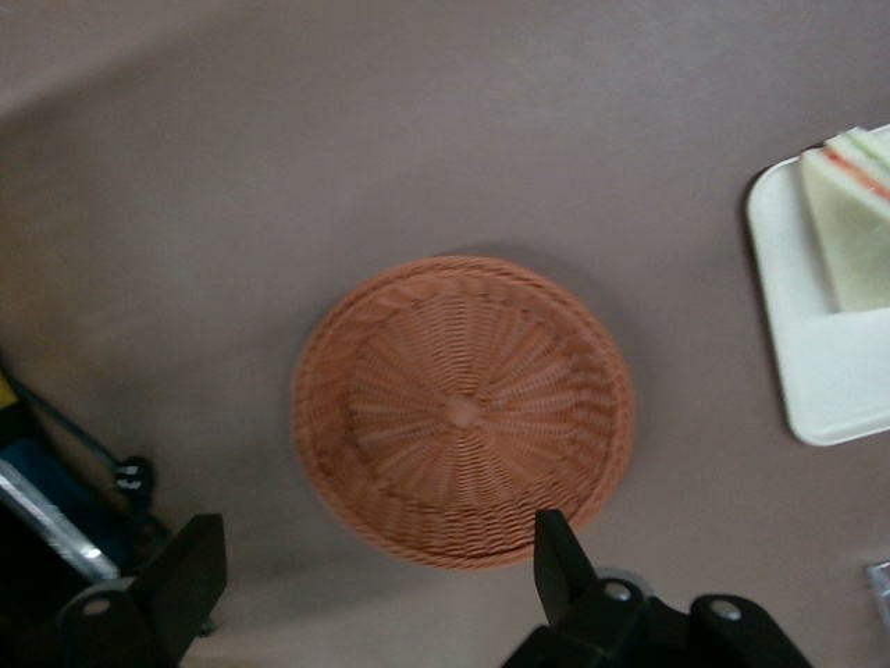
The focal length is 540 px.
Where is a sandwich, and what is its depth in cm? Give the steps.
Position in the image: (851, 216)
Opposite edges: (844, 132), (844, 311)
Apparent size = 311 - 132 = 179 px
Physical size ~ 14.8 cm
Distance = focal length * physical size / apparent size = 540 * 14.8 / 179 = 44.6 cm
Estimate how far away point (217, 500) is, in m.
0.56
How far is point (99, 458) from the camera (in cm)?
55.4
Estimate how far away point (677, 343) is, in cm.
48.9
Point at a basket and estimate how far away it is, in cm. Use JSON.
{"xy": [463, 408], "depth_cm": 50.5}
